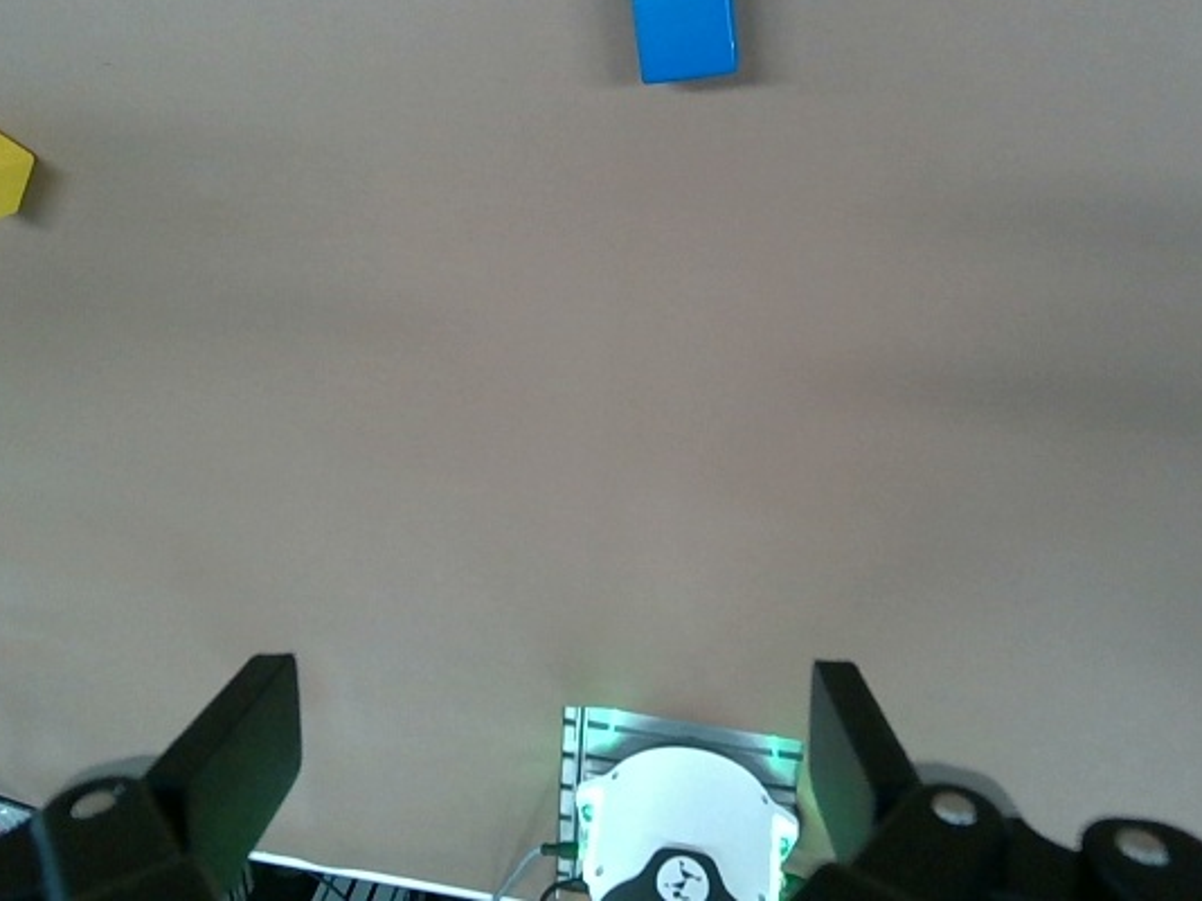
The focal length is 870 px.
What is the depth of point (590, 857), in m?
0.667
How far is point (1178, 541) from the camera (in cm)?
57.5
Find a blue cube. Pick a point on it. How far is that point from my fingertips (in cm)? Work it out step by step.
Where the fingertips would meet: pixel (565, 681), depth ≈ 16.4 cm
Blue cube: pixel (685, 28), depth ≈ 45.0 cm
Ahead = object depth - fingertip depth = 45.0 - 16.4 = 28.6 cm
Right of the fingertips ≈ 4.3 cm
Down from the fingertips ≈ -23.4 cm
Total distance = sqrt(ahead^2 + right^2 + down^2) = sqrt(28.6^2 + 4.3^2 + (-23.4)^2) = 37.2 cm
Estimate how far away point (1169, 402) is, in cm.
53.7
